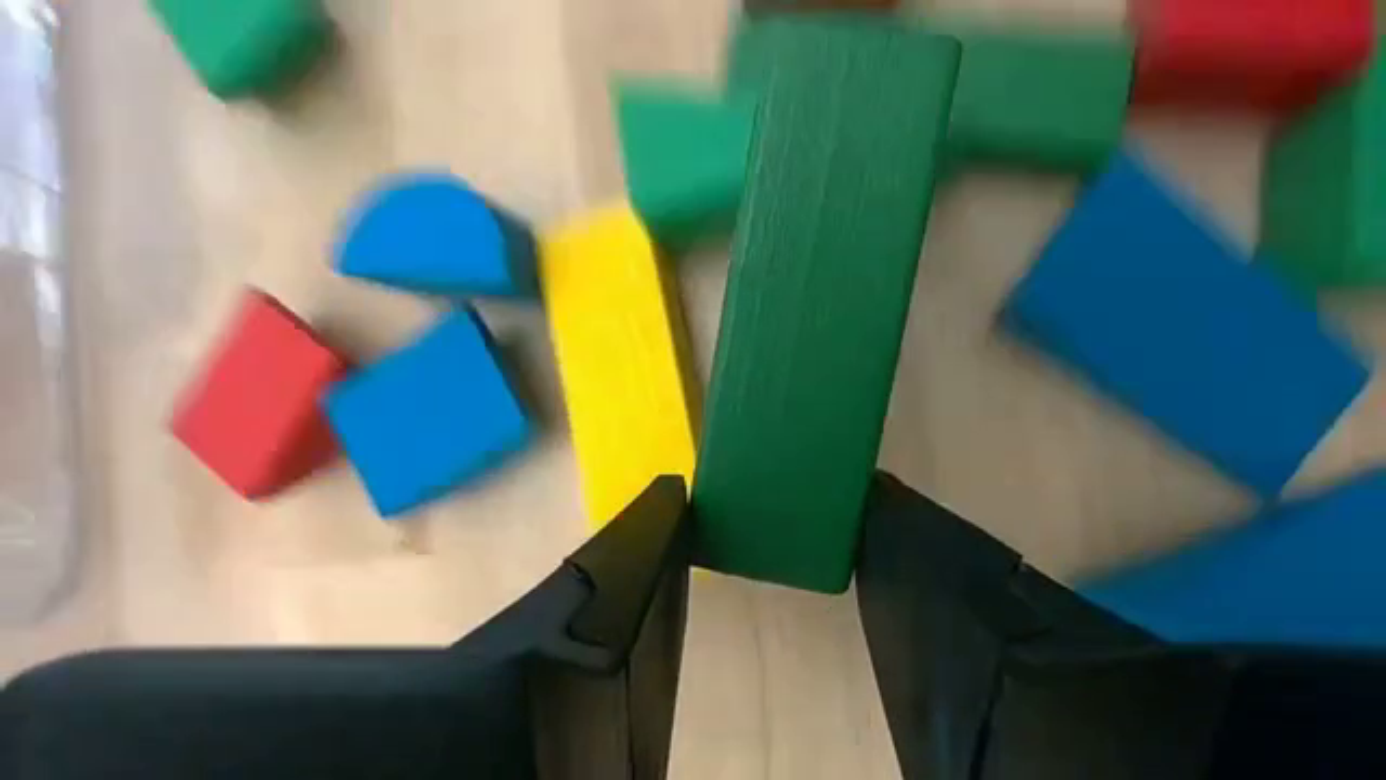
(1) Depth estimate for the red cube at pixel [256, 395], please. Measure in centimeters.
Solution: 14.9 cm.
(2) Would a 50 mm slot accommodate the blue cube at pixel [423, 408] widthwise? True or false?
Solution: True.
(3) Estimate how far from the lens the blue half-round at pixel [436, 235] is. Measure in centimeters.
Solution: 13.3 cm.
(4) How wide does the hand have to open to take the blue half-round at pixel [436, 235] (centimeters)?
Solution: 2.3 cm.
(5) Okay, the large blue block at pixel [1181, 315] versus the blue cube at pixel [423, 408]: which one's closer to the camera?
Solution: The large blue block.
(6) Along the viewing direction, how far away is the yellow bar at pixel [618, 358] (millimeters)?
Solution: 135 mm.
